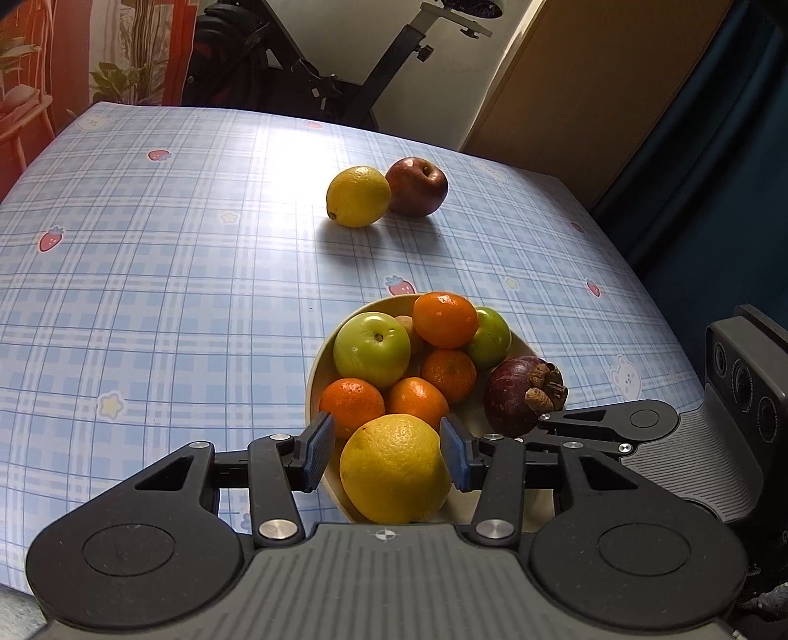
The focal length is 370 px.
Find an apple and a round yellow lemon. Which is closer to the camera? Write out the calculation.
Apple: at (370, 345), depth ≈ 21.0 cm
Round yellow lemon: at (359, 192), depth ≈ 30.0 cm
Compare the depths: 21.0 < 30.0
Answer: apple
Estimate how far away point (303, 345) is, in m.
0.247
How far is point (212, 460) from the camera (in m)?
0.088
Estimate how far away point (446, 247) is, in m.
0.369
